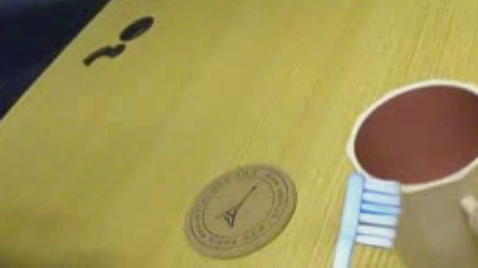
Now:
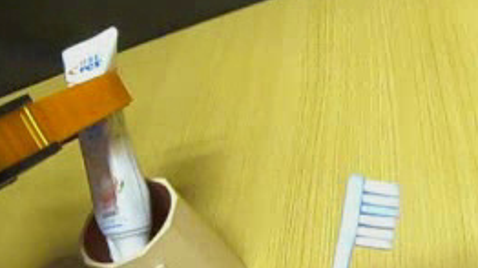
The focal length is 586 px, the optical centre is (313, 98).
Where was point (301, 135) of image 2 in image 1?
out of view
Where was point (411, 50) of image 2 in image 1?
out of view
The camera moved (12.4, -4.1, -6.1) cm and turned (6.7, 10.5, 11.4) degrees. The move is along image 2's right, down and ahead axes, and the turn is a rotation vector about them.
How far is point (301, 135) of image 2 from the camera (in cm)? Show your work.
In image 1: out of view, so can't triangulate
Depth ≈ 50.3 cm
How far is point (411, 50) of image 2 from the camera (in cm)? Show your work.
In image 1: out of view, so can't triangulate
Depth ≈ 53.4 cm
